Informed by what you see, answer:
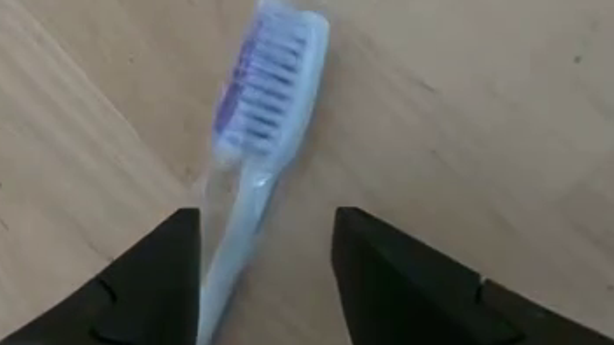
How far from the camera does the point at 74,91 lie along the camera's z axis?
0.112 meters

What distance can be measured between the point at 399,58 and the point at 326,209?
1.16 inches

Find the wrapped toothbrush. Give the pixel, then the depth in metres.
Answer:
(254,139), 0.104 metres

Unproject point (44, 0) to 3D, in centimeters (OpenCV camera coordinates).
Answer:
(-5.7, -3.8, 11.4)

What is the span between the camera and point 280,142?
10.3cm

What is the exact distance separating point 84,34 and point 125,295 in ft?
0.222

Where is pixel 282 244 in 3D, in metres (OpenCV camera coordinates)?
(-0.005, 0.013, 0.105)

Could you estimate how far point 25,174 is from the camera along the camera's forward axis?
0.114 m

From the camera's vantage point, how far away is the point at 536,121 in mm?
98

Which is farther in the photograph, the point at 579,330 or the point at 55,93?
the point at 55,93

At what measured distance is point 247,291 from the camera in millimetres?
105

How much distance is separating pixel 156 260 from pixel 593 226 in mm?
68

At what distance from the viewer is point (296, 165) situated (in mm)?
105

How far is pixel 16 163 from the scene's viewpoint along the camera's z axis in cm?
11.4

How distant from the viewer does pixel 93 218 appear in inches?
4.37

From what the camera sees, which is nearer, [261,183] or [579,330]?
[579,330]

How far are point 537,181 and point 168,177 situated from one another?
0.212 feet
